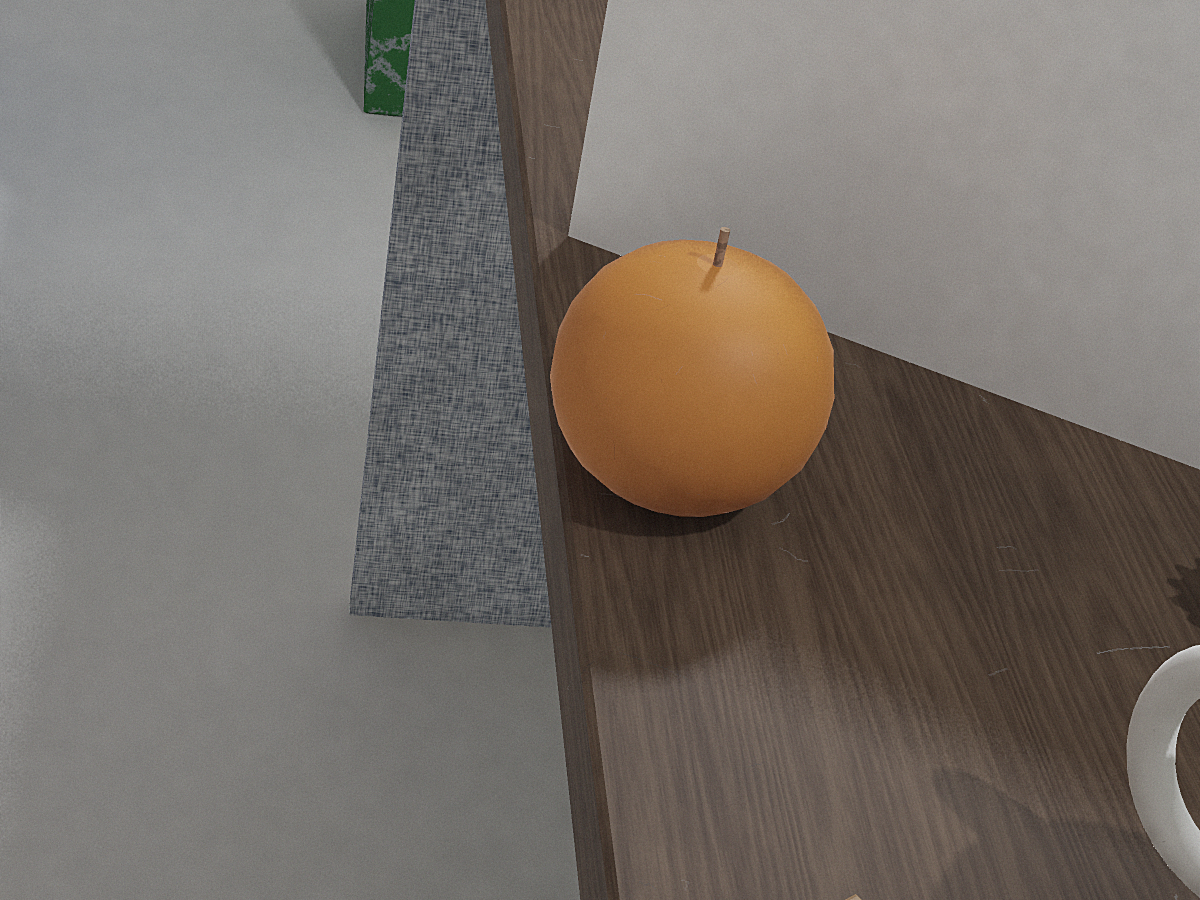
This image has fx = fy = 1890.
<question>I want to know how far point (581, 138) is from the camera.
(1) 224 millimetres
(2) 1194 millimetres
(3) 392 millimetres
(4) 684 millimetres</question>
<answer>(4) 684 millimetres</answer>
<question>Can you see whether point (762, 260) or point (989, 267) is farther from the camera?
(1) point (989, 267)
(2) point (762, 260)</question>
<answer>(1) point (989, 267)</answer>
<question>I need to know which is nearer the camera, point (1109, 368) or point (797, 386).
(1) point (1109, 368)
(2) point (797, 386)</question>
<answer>(2) point (797, 386)</answer>
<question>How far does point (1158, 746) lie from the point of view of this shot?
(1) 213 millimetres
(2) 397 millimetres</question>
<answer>(2) 397 millimetres</answer>
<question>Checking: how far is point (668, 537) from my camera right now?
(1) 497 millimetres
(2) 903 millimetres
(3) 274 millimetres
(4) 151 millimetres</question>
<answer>(1) 497 millimetres</answer>
